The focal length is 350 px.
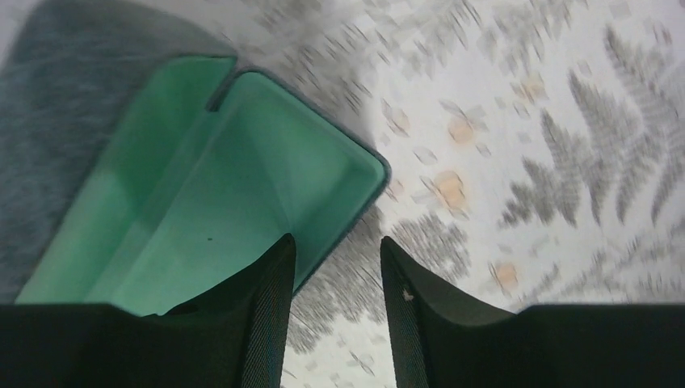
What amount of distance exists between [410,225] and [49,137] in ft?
0.477

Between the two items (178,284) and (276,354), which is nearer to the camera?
(276,354)

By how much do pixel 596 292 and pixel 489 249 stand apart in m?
0.074

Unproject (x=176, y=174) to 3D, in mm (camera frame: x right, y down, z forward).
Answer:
(-67, -9, 138)

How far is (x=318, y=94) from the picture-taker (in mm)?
132

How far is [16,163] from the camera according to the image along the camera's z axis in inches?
4.97

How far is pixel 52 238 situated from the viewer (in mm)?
138

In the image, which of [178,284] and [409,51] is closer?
[409,51]

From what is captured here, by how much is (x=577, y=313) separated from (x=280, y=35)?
12.1cm

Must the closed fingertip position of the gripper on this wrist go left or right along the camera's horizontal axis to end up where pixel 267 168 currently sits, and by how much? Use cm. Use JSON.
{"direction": "left", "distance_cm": 2.9}

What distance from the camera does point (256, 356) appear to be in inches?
3.06

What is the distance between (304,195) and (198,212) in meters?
0.045

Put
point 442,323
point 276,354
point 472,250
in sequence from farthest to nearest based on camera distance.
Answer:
point 472,250, point 276,354, point 442,323

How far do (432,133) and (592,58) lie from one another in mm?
70

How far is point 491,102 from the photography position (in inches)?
5.52

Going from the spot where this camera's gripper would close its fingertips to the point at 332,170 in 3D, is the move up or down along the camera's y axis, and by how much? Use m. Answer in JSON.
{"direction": "up", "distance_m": 0.030}

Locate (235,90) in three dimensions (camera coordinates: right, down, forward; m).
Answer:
(-0.040, -0.040, 0.128)

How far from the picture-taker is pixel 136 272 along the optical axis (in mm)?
153

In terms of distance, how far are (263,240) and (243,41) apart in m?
0.080

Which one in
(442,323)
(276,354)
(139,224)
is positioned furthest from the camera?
(139,224)

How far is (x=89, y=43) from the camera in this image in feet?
0.382

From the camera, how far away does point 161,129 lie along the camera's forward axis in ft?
0.427

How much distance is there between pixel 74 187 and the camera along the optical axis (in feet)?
0.433

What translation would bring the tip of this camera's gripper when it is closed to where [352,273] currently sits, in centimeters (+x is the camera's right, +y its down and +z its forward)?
(0.6, 1.7, 1.5)

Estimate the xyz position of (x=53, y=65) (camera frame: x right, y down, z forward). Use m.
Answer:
(-0.099, -0.045, 0.117)

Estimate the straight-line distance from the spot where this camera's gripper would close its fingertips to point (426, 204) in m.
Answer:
0.042
